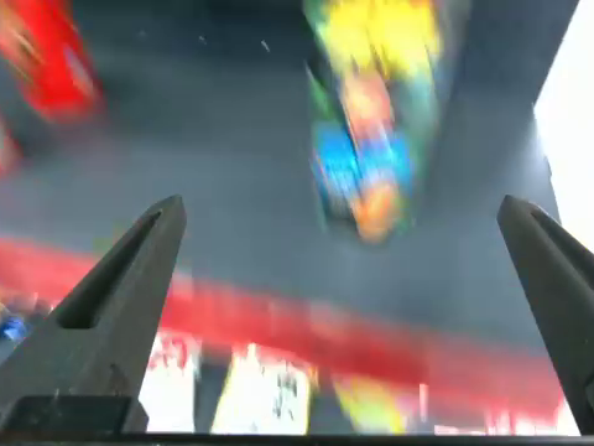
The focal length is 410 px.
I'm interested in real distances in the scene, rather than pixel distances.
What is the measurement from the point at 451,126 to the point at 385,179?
6.30 inches

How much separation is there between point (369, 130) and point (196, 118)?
23.2 centimetres

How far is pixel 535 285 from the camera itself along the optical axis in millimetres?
102

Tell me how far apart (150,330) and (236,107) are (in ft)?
1.165

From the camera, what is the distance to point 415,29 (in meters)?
0.195

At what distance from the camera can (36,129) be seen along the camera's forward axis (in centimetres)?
39.2

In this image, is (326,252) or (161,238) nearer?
(161,238)

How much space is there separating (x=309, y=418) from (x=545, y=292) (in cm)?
18.3

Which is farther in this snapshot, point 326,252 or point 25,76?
point 25,76

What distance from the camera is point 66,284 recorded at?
0.959 ft

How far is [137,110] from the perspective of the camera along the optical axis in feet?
1.360

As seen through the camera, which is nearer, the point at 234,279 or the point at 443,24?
the point at 443,24

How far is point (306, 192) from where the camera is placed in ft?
1.077

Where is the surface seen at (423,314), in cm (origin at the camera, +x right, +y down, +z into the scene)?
(8.0, 5.8, 25.2)

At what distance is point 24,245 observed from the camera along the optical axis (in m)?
0.291

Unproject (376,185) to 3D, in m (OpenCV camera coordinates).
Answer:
(0.052, -0.024, 0.261)

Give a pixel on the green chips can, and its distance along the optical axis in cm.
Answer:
[366,136], 23.4 cm

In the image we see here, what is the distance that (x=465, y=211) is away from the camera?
0.311 metres
